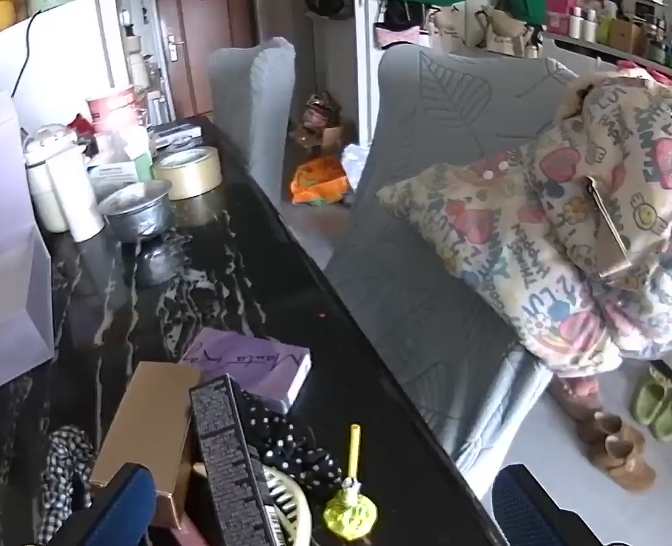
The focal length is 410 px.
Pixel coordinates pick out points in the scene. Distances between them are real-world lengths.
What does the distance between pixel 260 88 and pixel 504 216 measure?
1.584 feet

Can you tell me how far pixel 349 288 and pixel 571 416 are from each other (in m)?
0.892

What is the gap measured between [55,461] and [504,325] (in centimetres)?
38.7

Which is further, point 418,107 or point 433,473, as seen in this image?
point 418,107

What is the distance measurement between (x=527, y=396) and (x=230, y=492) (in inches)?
11.47

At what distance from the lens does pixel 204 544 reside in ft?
0.559

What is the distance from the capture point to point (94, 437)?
238 millimetres

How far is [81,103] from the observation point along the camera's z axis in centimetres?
92.2

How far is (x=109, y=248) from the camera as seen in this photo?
1.525ft

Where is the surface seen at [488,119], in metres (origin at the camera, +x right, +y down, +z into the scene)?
(0.172, -0.181, 0.425)

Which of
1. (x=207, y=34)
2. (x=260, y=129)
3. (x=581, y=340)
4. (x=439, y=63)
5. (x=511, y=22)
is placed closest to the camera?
(x=581, y=340)

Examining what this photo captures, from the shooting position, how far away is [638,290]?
0.703 ft

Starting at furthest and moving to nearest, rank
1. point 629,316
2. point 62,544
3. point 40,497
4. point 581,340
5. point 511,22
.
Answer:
point 511,22 > point 581,340 > point 629,316 > point 40,497 > point 62,544

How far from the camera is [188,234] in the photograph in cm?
47.2

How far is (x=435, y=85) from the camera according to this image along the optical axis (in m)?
0.489

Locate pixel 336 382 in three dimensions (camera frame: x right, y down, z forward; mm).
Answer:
(1, 76, 279)

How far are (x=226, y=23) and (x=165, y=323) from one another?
12.989 feet

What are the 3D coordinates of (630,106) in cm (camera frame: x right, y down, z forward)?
(20.7, -13.0, 22.0)

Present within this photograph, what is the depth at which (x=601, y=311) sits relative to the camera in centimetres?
26.5

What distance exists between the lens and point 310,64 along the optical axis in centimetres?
294.6

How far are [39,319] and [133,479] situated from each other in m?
0.315

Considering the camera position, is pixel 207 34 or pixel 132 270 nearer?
pixel 132 270

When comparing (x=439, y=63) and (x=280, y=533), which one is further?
(x=439, y=63)
